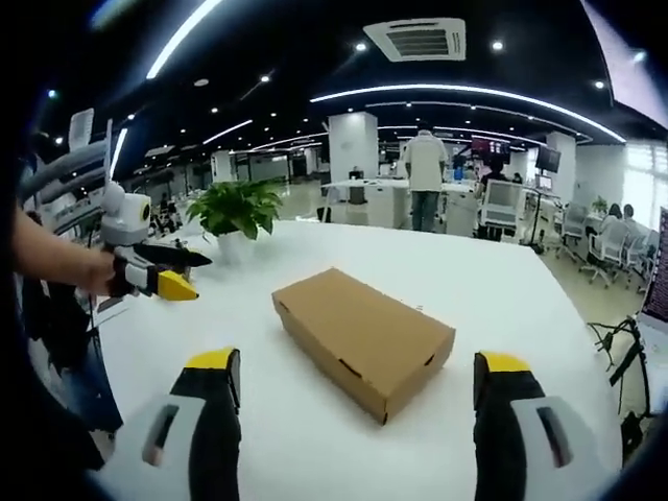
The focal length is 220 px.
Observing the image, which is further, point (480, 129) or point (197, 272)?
point (480, 129)

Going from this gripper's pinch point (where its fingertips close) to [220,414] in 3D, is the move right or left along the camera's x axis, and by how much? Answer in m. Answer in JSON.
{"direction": "left", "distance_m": 0.057}

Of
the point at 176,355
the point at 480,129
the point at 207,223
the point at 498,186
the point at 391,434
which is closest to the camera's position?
the point at 391,434

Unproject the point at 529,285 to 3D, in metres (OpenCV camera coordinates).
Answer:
(0.556, 0.097, 0.513)

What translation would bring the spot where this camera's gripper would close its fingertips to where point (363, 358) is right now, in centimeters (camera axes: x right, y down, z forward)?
(0.5, 7.3, 12.3)

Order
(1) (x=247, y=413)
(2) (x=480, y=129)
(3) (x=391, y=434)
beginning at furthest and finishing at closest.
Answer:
(2) (x=480, y=129) > (1) (x=247, y=413) > (3) (x=391, y=434)

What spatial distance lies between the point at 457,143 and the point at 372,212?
4.096 meters

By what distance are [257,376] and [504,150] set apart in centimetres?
356.8

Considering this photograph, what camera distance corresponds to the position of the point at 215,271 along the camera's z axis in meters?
0.695

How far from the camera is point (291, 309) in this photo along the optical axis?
0.353 meters

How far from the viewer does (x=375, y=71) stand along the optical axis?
2728mm

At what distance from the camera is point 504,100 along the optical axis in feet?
9.701

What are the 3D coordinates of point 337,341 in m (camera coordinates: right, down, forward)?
(-0.018, 0.118, 0.281)

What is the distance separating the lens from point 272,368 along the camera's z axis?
0.335m

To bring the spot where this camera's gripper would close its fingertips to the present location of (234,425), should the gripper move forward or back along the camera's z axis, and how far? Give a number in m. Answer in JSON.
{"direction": "back", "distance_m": 0.077}

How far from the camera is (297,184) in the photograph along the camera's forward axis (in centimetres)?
570.1

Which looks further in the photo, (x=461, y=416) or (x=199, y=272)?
(x=199, y=272)

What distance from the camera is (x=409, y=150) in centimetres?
239.1

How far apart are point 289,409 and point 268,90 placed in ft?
14.905

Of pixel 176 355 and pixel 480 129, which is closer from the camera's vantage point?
pixel 176 355

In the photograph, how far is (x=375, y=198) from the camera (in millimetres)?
3212

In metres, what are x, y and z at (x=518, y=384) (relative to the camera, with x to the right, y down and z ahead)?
(0.070, 0.055, 0.059)

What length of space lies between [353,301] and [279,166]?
632.9 centimetres

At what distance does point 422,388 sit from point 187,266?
1.341ft

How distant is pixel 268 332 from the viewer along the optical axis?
0.426 metres

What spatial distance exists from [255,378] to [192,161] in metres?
7.361

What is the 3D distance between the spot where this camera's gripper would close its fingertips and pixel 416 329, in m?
0.192
